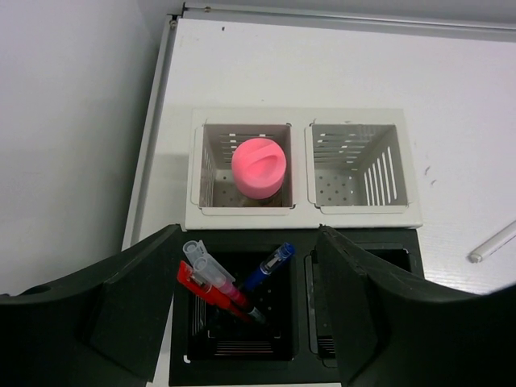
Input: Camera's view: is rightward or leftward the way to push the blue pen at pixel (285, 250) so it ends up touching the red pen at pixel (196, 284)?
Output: leftward
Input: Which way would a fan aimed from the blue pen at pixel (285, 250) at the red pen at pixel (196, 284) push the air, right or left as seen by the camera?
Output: left
